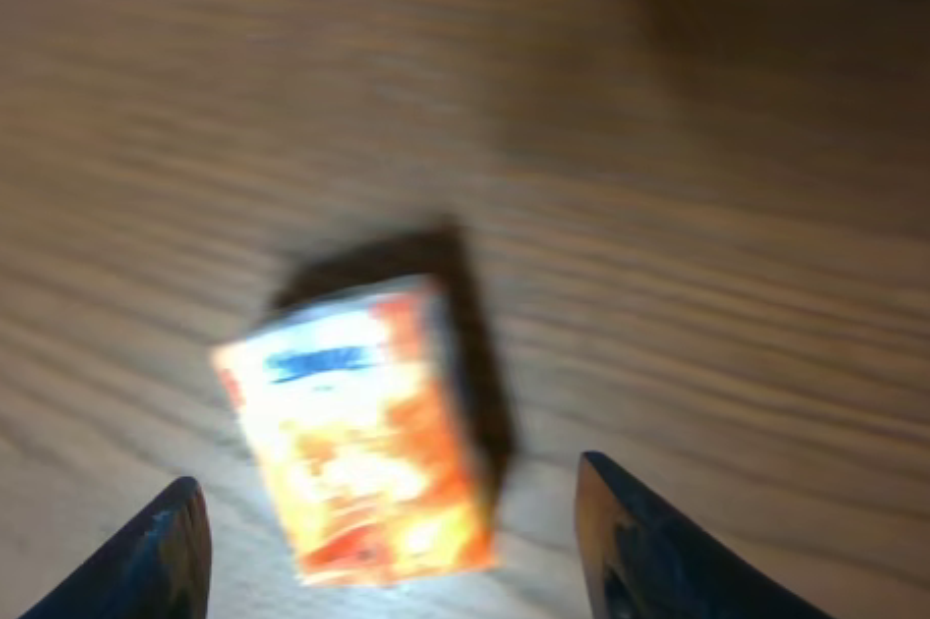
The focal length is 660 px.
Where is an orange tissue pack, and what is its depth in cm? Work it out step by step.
Position in the image: (338, 377)
Edge pixels: (320, 301), (388, 583)
Apparent size = sqrt((388 - 320)^2 + (583 - 301)^2) = 290 px
True size: about 7.4 cm
Distance from the camera = focal length * true size / apparent size = 660 * 7.4 / 290 = 16.8 cm
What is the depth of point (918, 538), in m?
0.16
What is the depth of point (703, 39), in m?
0.15
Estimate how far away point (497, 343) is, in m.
0.17
